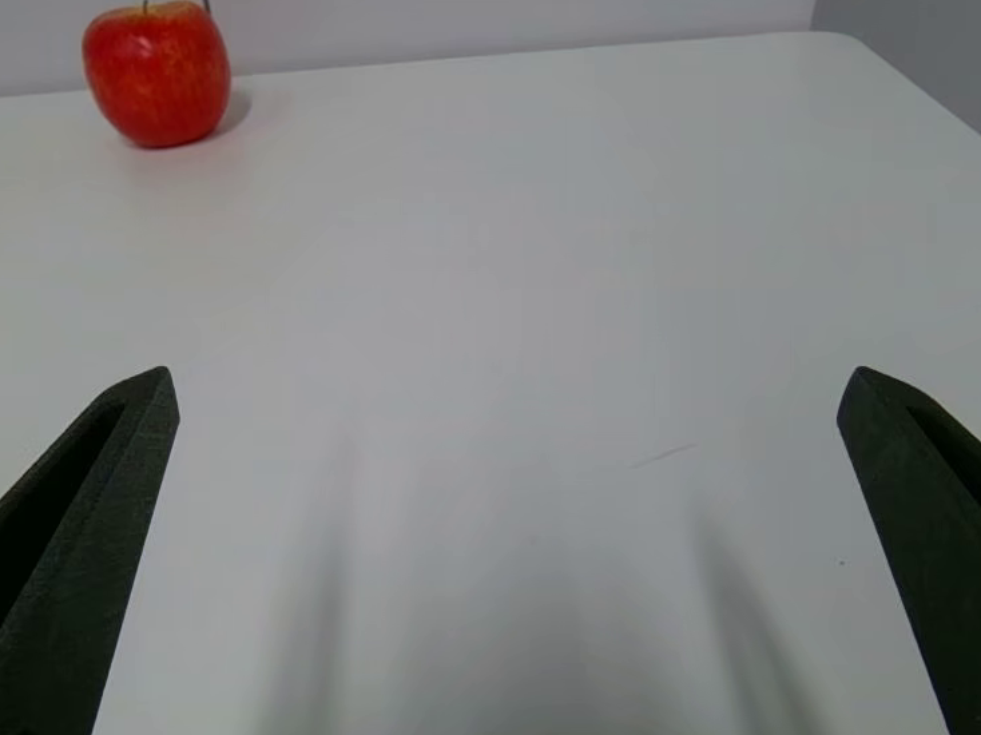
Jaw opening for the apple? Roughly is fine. 3 in
